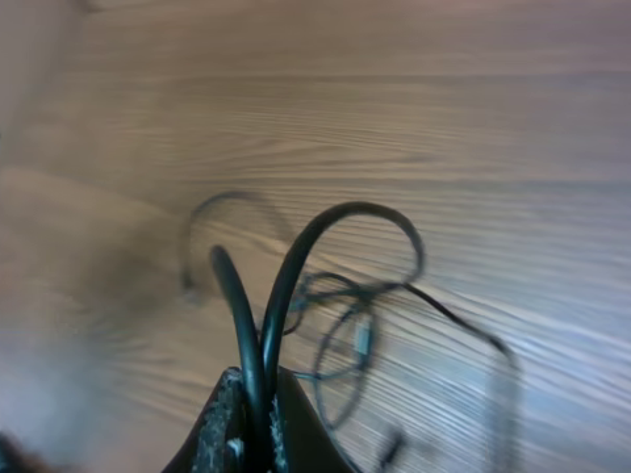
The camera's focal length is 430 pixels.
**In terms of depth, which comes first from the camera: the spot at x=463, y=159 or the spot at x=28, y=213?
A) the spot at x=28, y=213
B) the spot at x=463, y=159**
B

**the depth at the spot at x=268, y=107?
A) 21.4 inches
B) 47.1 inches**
A

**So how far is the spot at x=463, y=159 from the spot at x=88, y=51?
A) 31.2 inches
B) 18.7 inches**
A

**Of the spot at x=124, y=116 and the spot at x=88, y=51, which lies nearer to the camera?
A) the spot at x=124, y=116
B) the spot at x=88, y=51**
A

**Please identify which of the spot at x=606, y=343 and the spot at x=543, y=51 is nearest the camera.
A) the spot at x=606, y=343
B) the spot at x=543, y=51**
A

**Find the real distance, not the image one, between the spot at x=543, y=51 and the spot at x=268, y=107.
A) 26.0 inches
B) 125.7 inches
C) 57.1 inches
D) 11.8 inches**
D

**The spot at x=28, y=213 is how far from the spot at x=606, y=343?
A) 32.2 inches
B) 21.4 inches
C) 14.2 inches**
A

